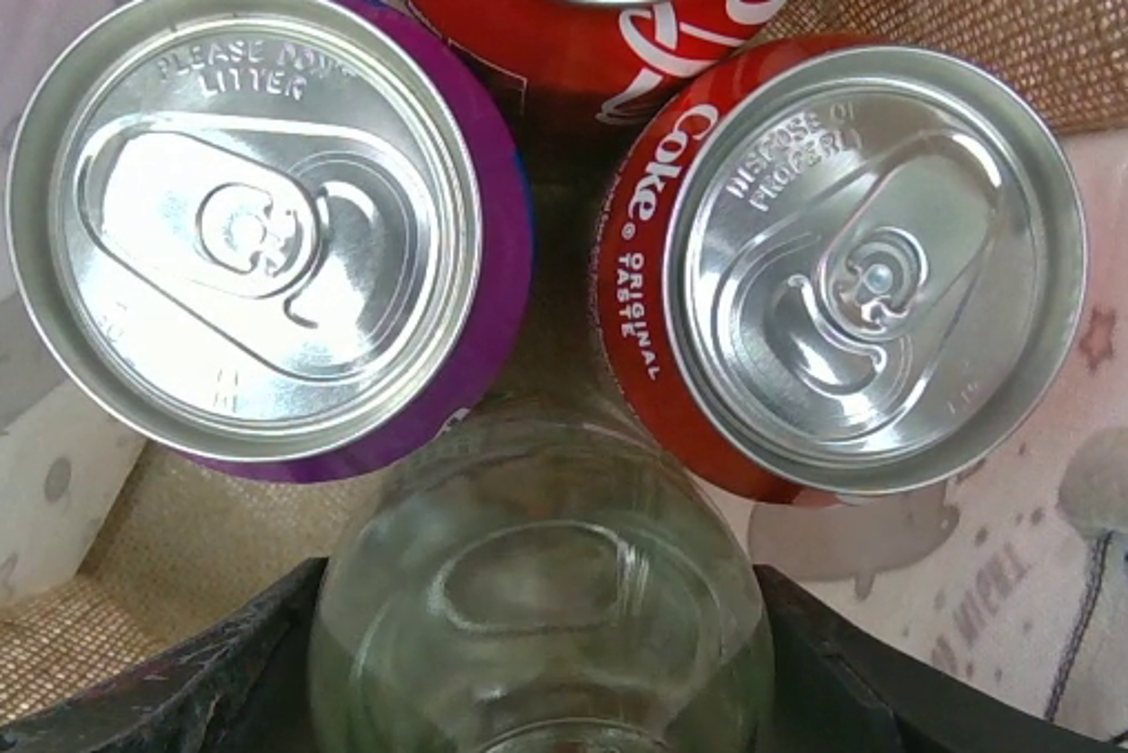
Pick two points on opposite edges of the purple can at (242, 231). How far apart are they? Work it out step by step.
True size ~ 5.8 cm
Opposite edges: (9, 231), (531, 231)
Size in the image = 531 - 9 = 522 px
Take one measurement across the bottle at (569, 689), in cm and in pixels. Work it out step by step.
True size ~ 5.6 cm
Opposite edges: (311, 689), (769, 689)
Size in the image = 769 - 311 = 458 px
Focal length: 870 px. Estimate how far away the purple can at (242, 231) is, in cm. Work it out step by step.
Depth = focal length * true size / size in the image = 870 * 5.8 / 522 = 9.7 cm
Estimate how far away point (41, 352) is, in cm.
14.9
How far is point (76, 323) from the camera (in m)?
0.100
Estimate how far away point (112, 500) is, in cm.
20.2
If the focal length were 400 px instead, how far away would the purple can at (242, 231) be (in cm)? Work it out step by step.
Depth = focal length * true size / size in the image = 400 * 5.8 / 522 = 4.4 cm
